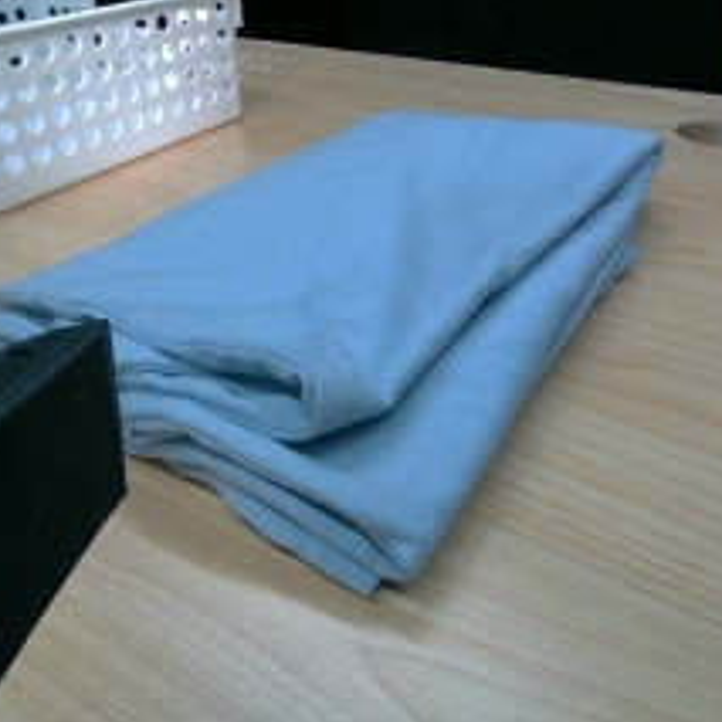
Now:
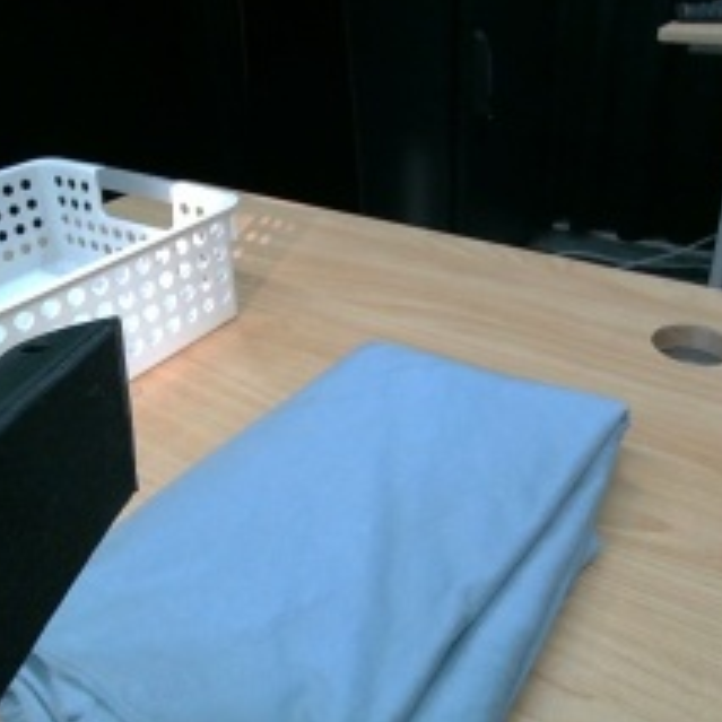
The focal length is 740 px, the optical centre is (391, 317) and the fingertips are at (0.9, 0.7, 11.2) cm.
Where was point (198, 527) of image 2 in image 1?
[214, 227]
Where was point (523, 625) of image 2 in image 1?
[568, 287]
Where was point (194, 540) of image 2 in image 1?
[211, 236]
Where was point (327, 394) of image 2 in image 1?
[346, 141]
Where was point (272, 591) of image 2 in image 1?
[296, 269]
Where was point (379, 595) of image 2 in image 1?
[409, 265]
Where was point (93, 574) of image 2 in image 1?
[100, 255]
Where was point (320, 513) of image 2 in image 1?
[343, 216]
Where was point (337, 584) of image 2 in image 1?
[364, 263]
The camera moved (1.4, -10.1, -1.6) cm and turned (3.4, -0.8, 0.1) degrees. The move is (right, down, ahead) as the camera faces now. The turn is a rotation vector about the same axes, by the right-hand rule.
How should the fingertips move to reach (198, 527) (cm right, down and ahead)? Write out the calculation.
In image 1: (214, 227)
Lens distortion: small
With the camera's turn undone = (214, 227) rotated by (-3.4, 0.8, -0.1) degrees = (226, 272)
Shift in y = 272 - 527 = -255 px
Pixels from centre = 272 - 317 = -45 px
Depth = (focal length · move down - pixels from centre · move ahead) / shift = (740 · (-10.1) - (-45) · (-1.6)) / (-255) = (-7474 - 72) / (-255) = -7546 / (-255) = 29.6 cm
Right of the camera = (x - centre x) · depth / focal length = (198 - 391) · 29.6 / 740 = -7.7 cm
Down from the camera = (y - centre y) · depth / focal length = (527 - 317) · 29.6 / 740 = 8.4 cm
From the fingertips = (right, down, depth) - fingertips = (-7.7, 8.4, 29.6) - (0.9, 0.7, 11.2) = (-8.6, 7.7, 18.4) cm
Between the fingers? no
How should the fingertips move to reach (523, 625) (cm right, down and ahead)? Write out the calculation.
In image 1: (568, 287)
Lens distortion: small
With the camera's turn undone = (568, 287) rotated by (-3.4, 0.8, -0.1) degrees = (579, 331)
Shift in y = 331 - 625 = -294 px
Pixels from centre = 331 - 317 = 14 px
Depth = (focal length · move down - pixels from centre · move ahead) / shift = (740 · (-10.1) - 14 · (-1.6)) / (-294) = (-7474 - (-22.4)) / (-294) = -7451.6 / (-294) = 25.3 cm
Right of the camera = (x - centre x) · depth / focal length = (523 - 391) · 25.3 / 740 = 4.5 cm
Down from the camera = (y - centre y) · depth / focal length = (625 - 317) · 25.3 / 740 = 10.5 cm
From the fingertips = (right, down, depth) - fingertips = (4.5, 10.5, 25.3) - (0.9, 0.7, 11.2) = (3.6, 9.8, 14.1) cm
Between the fingers? no
